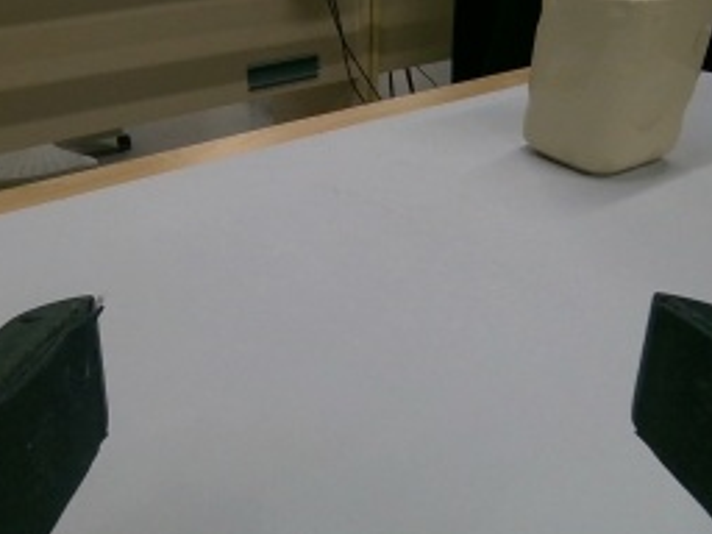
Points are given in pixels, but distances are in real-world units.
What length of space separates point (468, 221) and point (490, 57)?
3.973 ft

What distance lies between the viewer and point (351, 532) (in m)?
0.183

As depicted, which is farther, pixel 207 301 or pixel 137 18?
pixel 137 18

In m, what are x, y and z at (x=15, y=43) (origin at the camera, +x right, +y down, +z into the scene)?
(-0.702, -0.462, 1.196)

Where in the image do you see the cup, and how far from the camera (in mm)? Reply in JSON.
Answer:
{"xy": [627, 70], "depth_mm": 367}

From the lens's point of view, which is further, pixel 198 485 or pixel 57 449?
pixel 198 485

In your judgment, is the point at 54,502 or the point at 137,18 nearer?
the point at 54,502

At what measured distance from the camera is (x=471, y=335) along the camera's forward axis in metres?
0.267

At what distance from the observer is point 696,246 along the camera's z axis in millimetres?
332

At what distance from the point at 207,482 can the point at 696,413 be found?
15.4 cm

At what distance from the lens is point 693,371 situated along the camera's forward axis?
8.9cm

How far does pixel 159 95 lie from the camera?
1.423 meters

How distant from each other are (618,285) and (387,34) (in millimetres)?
1502

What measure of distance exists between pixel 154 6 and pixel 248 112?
648mm

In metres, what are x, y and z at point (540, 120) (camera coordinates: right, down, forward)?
(0.122, -0.097, 0.417)

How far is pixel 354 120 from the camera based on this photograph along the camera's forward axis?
0.555m

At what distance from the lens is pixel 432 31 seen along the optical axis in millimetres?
1736

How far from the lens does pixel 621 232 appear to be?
34.6 centimetres
